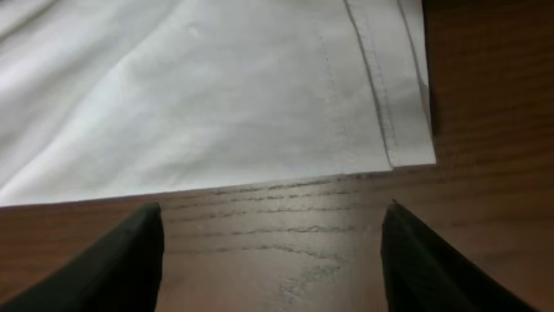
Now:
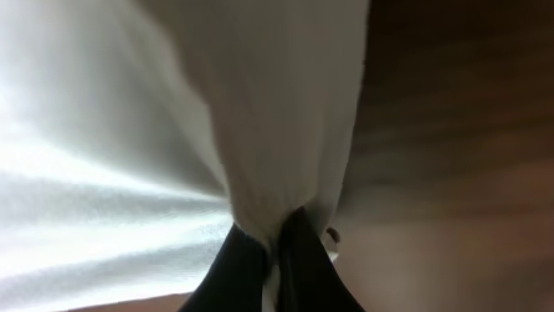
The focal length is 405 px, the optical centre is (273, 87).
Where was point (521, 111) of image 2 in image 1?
[456, 173]
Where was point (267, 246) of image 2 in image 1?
on the gripper
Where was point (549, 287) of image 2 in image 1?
[488, 274]
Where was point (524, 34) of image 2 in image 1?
[452, 137]
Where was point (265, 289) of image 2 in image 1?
on the gripper
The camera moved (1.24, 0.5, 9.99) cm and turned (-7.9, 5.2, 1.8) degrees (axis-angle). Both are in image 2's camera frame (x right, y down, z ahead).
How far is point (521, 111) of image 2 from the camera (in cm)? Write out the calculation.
Same point in image 1: (456, 173)
Lens distortion: small
Corrected for the turn = (456, 173) rotated by (7.9, -5.2, -1.8) degrees = (412, 109)
Disparity in x = 412 - 521 = -109 px
Pixels from centre = 412 - 273 = 139 px
Depth = (focal length * move right - pixels from centre * move ahead) / disparity = (405 * 1.24 - 139 * 9.99) / (-109) = (502.2 - 1388.61) / (-109) = -886.41 / (-109) = 8.1 cm
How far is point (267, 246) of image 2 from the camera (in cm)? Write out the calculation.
Same point in image 1: it moves with the camera, so can't triangulate
Estimated depth ≈ 7.2 cm
